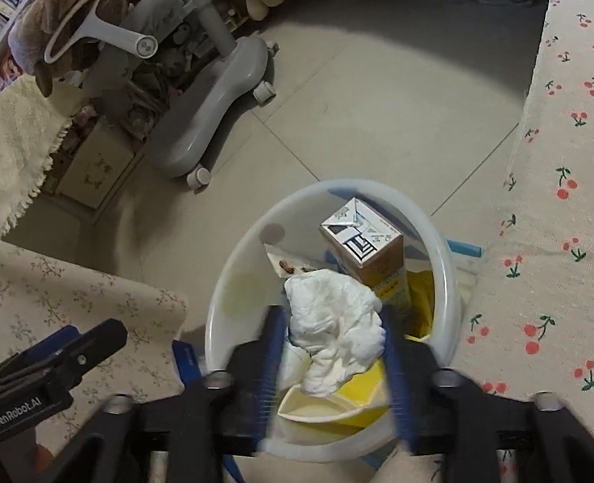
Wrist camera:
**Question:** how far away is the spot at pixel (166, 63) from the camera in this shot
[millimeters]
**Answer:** 1319 millimeters

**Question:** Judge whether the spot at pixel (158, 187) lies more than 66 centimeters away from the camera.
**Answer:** yes

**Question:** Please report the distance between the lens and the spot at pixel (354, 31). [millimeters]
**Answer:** 871 millimeters

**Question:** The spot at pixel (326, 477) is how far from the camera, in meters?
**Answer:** 0.433 meters

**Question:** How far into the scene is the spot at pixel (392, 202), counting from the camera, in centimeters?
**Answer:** 19.6 centimeters

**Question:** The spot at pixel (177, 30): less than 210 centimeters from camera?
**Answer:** yes

